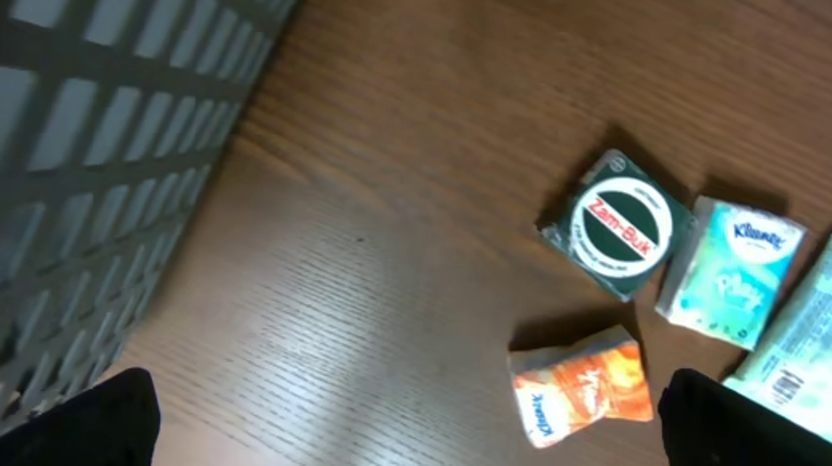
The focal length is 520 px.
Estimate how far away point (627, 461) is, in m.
0.332
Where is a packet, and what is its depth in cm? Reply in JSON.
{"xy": [581, 381], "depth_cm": 29.0}
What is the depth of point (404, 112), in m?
0.315
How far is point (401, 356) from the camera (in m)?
0.332
